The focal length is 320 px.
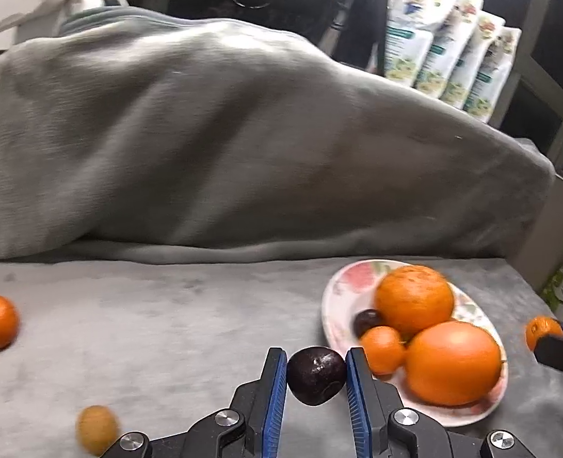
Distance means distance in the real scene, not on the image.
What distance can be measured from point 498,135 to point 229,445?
16.79 inches

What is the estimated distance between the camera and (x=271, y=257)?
1.070 feet

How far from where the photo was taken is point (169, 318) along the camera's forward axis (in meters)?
0.230

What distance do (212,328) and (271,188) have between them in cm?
12.9

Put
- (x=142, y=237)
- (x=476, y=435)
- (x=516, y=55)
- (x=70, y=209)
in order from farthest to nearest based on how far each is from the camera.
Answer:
(x=516, y=55) > (x=142, y=237) > (x=70, y=209) > (x=476, y=435)

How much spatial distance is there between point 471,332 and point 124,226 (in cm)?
30.4

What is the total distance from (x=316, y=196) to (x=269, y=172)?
5.4cm

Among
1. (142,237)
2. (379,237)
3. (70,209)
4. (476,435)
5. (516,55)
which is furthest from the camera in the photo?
(516,55)

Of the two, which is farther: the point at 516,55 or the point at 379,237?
the point at 516,55

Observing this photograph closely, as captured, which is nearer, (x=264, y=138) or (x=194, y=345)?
(x=194, y=345)

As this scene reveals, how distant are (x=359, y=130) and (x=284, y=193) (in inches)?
3.50

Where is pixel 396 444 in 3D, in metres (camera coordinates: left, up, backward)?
(-0.029, -0.055, -0.063)

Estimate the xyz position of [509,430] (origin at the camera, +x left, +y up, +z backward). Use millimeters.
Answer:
(-193, -167, -176)

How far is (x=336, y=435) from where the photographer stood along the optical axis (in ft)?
0.567

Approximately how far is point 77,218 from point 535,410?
0.456 meters

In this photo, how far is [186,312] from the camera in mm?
239

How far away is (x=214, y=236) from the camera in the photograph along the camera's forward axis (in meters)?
0.304

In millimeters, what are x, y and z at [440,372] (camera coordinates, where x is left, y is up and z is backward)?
(-106, -94, -177)

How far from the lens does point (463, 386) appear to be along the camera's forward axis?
16.8cm

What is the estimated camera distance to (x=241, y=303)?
259 millimetres

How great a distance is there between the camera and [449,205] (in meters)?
0.360

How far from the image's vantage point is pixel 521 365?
0.248 metres

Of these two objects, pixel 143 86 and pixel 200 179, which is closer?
pixel 143 86
